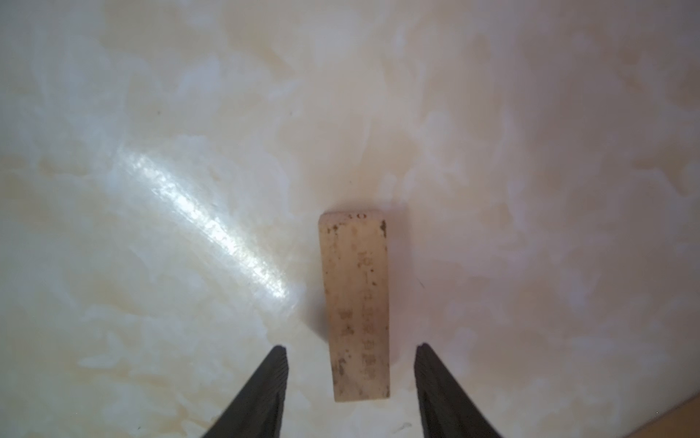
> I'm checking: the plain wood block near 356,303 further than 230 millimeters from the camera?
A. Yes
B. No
B.
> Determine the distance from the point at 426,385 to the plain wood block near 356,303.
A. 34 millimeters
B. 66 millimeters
A.
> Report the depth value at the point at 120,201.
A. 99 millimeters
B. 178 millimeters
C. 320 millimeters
A.
